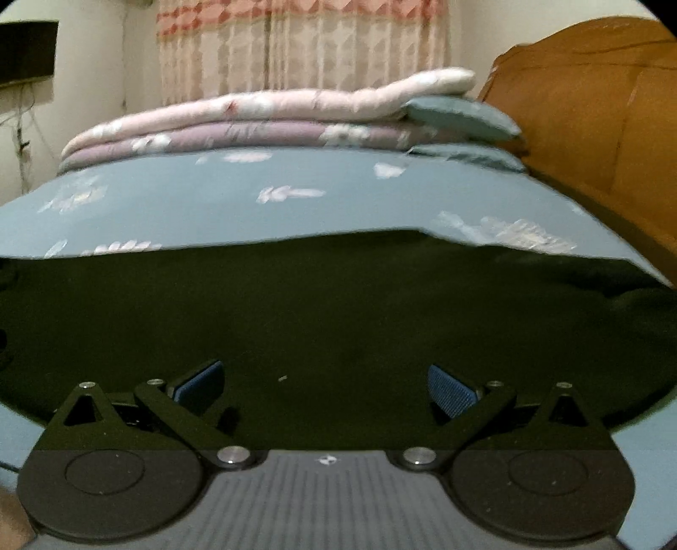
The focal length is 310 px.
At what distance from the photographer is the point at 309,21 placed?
5.701ft

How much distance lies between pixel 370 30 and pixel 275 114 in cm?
164.2

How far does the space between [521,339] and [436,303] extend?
0.247ft

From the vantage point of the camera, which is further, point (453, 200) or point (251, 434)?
point (453, 200)

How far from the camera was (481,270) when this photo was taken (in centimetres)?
27.4

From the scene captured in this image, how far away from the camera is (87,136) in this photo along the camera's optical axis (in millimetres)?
1027

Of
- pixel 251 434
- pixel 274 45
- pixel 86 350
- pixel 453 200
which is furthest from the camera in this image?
pixel 274 45

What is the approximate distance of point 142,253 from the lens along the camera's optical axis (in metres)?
0.304

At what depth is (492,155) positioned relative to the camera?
35.04 inches

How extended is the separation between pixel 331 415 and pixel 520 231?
1.432 ft

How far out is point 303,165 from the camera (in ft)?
2.328

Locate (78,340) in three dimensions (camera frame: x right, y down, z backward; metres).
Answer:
(-0.202, 0.040, -0.193)

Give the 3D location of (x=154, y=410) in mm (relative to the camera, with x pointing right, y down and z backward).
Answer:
(-48, 33, -73)

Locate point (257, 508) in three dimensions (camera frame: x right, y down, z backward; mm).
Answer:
(-12, 36, -42)

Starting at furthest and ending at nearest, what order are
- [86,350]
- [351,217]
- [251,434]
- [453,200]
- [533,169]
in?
[533,169]
[453,200]
[351,217]
[86,350]
[251,434]

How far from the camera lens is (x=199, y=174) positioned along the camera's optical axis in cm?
65.7

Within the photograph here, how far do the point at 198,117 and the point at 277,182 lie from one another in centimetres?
72.3

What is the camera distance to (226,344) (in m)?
0.204

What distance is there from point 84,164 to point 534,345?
1.649 m

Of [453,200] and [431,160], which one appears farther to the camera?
[431,160]

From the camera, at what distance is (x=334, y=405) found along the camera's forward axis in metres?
0.167

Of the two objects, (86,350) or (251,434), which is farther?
(86,350)

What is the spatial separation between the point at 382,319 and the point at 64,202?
823 millimetres
